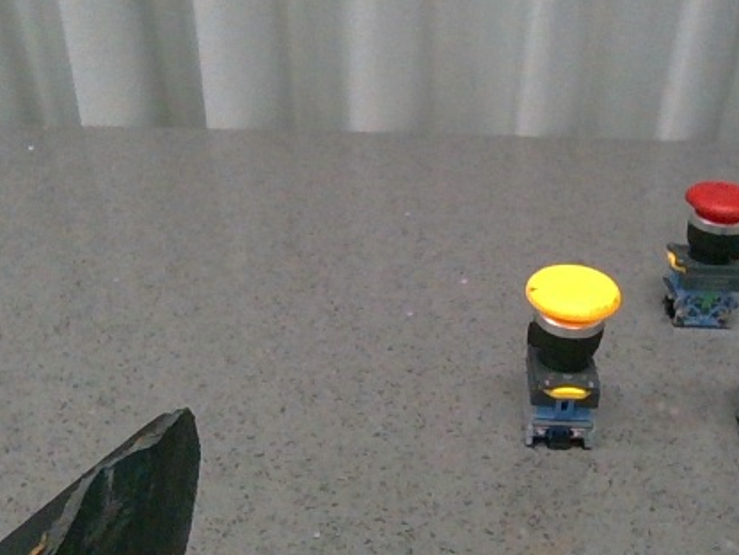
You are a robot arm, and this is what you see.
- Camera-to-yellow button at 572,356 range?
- 0.289 m
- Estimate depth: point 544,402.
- 0.298 m
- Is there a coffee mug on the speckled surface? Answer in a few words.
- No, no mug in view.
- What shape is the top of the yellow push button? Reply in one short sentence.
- The top is round, like a mushroom cap.
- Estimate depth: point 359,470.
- 0.301 m
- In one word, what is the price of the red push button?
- Unknown
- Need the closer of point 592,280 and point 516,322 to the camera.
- point 592,280
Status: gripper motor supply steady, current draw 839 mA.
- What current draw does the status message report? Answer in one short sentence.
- The reported current draw is 839 mA.
